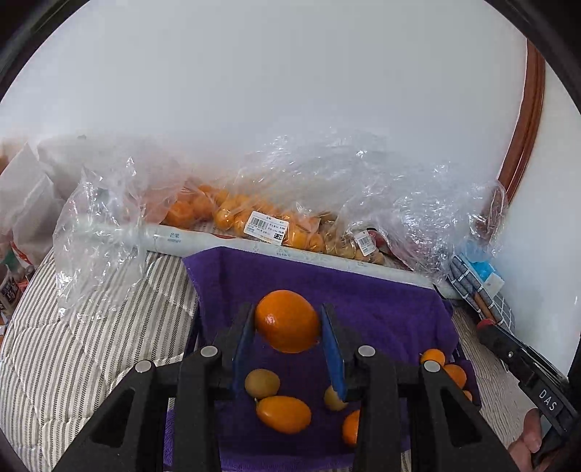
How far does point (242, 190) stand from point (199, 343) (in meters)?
0.232

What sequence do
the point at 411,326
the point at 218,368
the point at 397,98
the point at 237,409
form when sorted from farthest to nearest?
the point at 397,98
the point at 411,326
the point at 237,409
the point at 218,368

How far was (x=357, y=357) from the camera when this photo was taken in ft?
0.246

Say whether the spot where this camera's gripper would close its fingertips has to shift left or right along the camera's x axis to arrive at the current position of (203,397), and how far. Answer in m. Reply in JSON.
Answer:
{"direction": "left", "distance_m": 0.026}

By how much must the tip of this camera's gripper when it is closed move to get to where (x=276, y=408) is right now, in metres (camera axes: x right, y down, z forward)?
(-0.007, 0.081, 0.005)

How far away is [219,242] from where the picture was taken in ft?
0.811

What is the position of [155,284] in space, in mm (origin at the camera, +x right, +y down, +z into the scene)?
(-147, 38, 218)

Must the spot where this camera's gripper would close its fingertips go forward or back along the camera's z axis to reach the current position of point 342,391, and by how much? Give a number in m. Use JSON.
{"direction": "back", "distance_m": 0.062}

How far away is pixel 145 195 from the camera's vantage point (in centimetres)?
21.8

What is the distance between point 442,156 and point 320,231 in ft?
1.101

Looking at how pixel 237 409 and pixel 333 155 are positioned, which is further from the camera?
pixel 333 155

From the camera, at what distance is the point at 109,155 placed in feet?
0.466

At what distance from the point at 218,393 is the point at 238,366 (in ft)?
0.046

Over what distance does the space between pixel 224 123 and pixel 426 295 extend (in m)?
0.410

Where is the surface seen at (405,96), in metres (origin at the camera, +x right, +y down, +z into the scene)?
(0.213, -0.279, 0.288)

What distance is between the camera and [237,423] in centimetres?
13.6

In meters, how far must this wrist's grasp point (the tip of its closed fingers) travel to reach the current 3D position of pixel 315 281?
0.135

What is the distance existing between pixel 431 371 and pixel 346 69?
0.392 metres

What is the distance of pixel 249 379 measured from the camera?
155 millimetres

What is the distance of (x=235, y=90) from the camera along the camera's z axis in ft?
0.887

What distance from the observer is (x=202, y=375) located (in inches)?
2.52

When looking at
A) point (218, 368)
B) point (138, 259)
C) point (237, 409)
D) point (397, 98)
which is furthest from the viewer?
point (397, 98)

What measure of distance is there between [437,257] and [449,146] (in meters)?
0.262

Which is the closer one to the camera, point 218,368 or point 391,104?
point 218,368

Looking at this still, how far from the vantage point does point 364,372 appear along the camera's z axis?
0.233 feet

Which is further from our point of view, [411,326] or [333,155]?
[333,155]

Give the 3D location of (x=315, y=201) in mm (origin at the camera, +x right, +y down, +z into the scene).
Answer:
(45, -79, 350)
